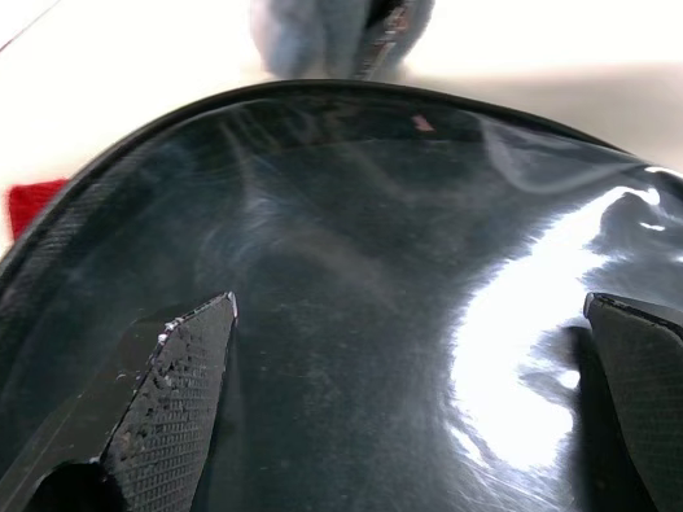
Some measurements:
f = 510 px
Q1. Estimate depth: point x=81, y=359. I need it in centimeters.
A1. 9.8 cm

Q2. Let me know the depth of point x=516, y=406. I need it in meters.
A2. 0.095 m

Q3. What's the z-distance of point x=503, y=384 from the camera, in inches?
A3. 3.8 in

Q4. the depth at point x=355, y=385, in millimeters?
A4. 98 mm

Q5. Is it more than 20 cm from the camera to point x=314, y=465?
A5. no

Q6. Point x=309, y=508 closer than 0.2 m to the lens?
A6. yes

